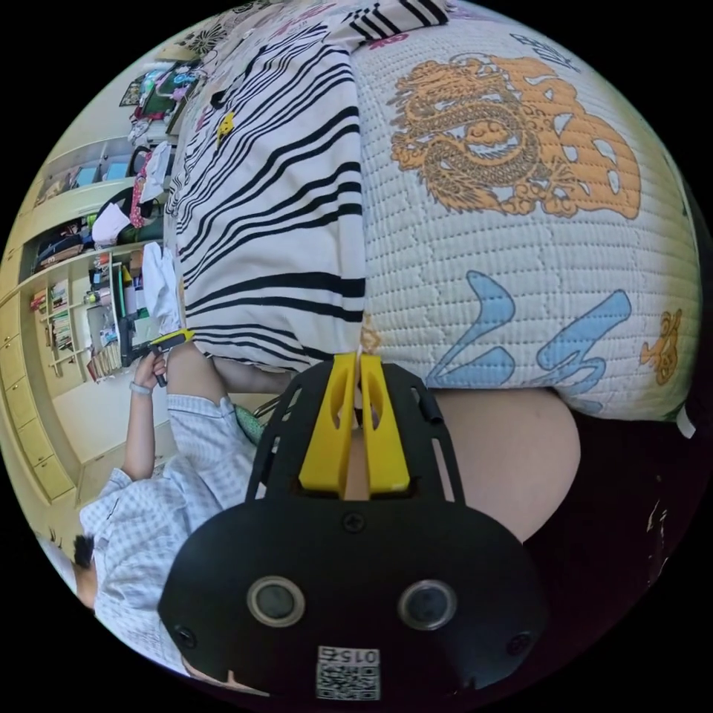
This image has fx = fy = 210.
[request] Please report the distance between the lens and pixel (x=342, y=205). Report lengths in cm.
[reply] ~12.4cm
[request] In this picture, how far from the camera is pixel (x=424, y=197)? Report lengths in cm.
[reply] ~9.8cm
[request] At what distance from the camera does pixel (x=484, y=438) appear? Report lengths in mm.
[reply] ~105mm
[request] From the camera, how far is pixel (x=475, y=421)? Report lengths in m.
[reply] ~0.115m
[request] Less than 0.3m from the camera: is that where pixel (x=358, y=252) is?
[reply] Yes
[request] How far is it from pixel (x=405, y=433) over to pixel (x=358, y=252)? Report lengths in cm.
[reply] ~11.9cm
